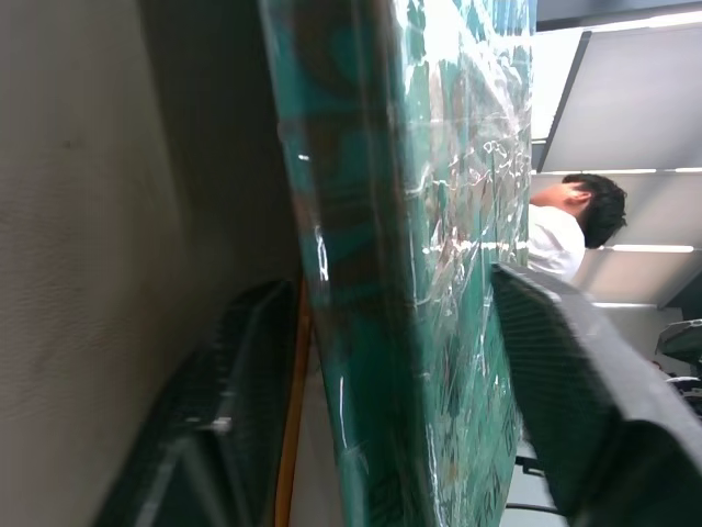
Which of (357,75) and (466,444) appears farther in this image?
(466,444)

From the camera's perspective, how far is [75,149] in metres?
0.070

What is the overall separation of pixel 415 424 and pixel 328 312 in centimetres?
2.9

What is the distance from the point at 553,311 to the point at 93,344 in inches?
3.11

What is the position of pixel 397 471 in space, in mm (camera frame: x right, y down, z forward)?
(9, 42, 89)

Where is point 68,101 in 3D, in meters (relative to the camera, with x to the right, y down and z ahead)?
(-0.046, -0.026, 0.069)

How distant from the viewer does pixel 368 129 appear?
0.067 m

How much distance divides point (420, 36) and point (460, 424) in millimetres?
88

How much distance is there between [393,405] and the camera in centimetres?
8.3

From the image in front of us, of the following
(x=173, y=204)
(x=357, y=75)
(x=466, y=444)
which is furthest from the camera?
(x=466, y=444)

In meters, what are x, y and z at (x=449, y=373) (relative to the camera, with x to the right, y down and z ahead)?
(0.021, 0.023, 0.094)

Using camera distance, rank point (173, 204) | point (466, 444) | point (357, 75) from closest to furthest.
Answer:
1. point (357, 75)
2. point (173, 204)
3. point (466, 444)

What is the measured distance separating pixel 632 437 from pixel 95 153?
94mm

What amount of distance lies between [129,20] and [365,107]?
0.048m

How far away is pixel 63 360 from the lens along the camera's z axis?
2.72 inches

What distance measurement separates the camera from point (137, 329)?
0.078m

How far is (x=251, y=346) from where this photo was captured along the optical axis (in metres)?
0.075

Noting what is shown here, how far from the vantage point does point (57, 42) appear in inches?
2.62

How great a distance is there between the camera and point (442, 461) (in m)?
0.094

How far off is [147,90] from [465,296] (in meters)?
0.082

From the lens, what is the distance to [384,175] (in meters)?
0.069

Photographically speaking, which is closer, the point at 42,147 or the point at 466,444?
the point at 42,147

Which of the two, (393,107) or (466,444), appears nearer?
(393,107)
